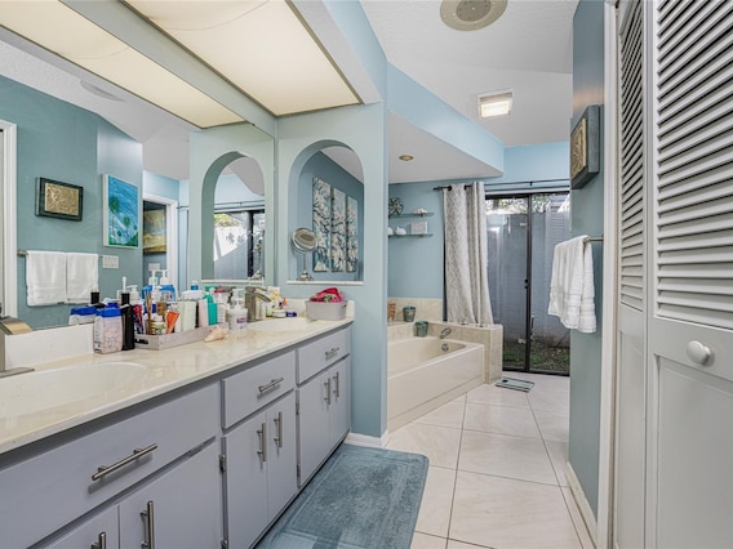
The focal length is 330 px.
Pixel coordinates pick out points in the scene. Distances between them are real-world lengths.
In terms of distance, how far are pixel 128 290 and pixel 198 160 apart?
81 centimetres

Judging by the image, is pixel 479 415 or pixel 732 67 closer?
pixel 732 67

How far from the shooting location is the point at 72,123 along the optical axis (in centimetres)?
124

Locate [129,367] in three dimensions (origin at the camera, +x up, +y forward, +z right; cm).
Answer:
(-32, 116, -80)

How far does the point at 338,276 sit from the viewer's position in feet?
12.5

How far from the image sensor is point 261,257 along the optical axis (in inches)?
93.1

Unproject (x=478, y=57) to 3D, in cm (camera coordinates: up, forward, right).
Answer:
(144, 218, 75)

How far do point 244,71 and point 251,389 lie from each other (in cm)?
169

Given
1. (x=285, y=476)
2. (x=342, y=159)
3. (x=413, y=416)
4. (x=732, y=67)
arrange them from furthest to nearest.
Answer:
(x=342, y=159)
(x=413, y=416)
(x=285, y=476)
(x=732, y=67)

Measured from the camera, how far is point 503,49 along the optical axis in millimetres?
2092

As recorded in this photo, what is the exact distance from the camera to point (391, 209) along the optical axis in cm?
428

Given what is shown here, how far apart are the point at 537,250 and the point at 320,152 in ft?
8.77

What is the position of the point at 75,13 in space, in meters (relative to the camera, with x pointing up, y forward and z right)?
(0.95, 1.25, -1.06)

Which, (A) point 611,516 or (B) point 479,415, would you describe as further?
(B) point 479,415

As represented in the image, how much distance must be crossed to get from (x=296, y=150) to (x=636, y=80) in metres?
1.93

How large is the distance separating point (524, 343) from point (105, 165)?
4.11 m

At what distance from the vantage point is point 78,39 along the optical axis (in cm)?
130

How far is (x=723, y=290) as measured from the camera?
2.08ft

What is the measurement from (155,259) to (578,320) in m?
1.94

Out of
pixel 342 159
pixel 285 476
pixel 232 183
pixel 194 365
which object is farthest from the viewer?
pixel 342 159

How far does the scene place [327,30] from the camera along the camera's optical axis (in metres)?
1.52

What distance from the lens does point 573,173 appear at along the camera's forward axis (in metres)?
1.68
